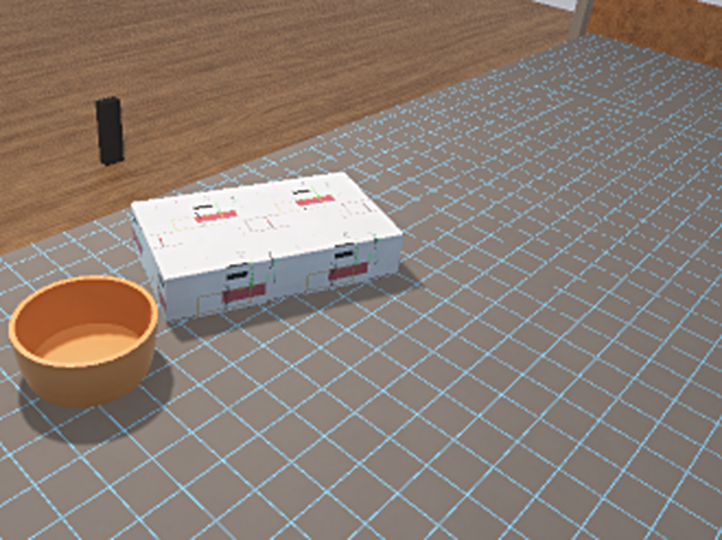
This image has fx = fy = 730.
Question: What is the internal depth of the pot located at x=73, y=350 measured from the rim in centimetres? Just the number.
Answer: 4.2

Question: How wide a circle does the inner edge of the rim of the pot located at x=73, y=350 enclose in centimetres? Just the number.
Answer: 9.9

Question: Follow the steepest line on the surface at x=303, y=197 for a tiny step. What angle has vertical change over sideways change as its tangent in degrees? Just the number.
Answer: 0

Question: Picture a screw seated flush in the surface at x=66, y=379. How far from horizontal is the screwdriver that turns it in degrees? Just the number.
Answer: 4

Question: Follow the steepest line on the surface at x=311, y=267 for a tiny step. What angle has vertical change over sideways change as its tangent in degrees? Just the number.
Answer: 90

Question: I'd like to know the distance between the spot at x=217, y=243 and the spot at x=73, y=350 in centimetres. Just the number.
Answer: 14.9

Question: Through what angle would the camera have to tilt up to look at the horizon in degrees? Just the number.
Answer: 35

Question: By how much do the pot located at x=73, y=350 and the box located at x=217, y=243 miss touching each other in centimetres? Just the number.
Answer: 1.9

